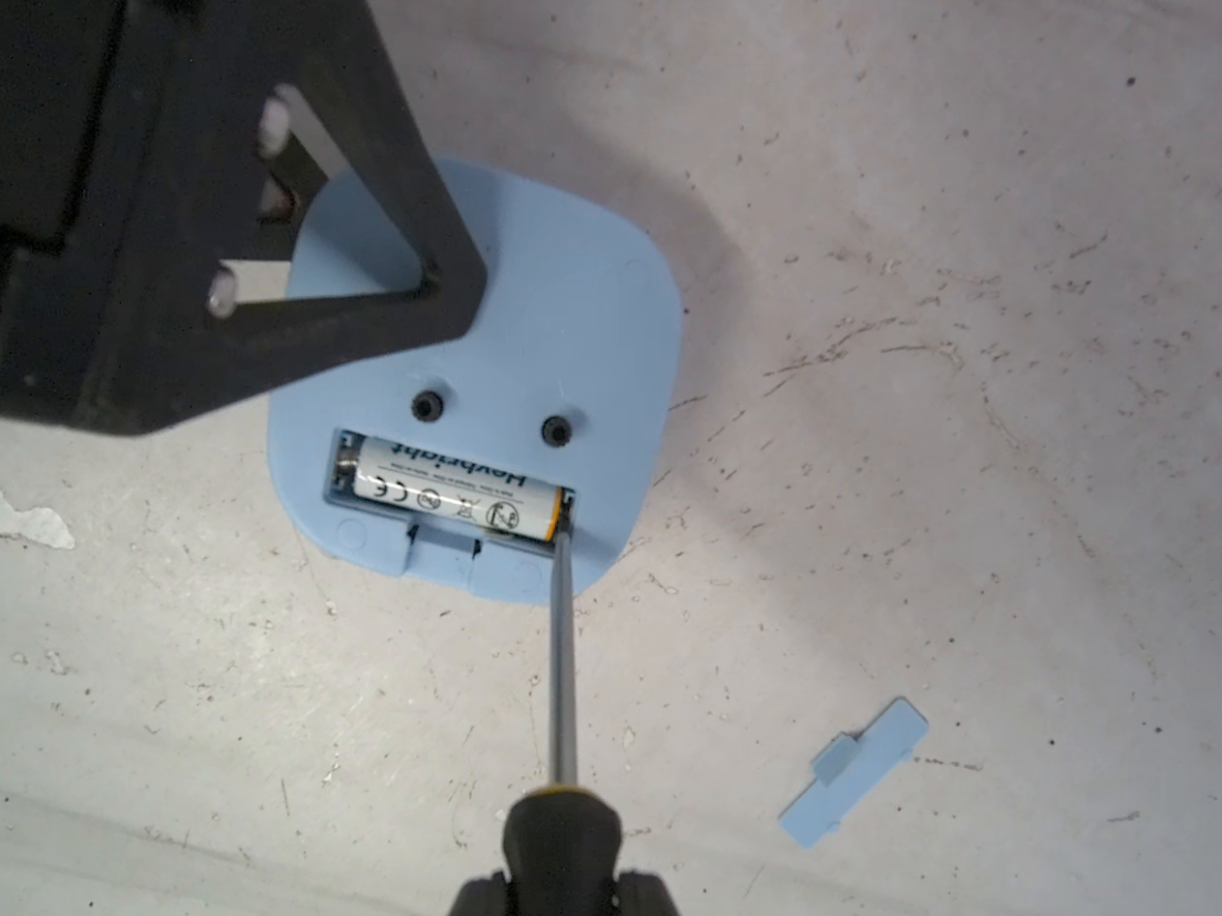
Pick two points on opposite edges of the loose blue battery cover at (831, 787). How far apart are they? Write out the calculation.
True size ≈ 5.8 cm
Opposite edges: (786, 832), (912, 707)
Size in pixels = √((912 - 786)² + (832 - 707)²) = 177 px
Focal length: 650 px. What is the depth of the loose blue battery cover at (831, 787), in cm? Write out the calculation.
Distance from the camera = focal length · true size / size in pixels = 650 · 5.8 / 177 = 21.3 cm
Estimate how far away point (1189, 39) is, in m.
0.181
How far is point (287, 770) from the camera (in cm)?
20.5
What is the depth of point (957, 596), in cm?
21.2
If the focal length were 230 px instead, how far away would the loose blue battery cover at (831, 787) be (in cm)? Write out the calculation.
Distance from the camera = focal length · true size / size in pixels = 230 · 5.8 / 177 = 7.5 cm
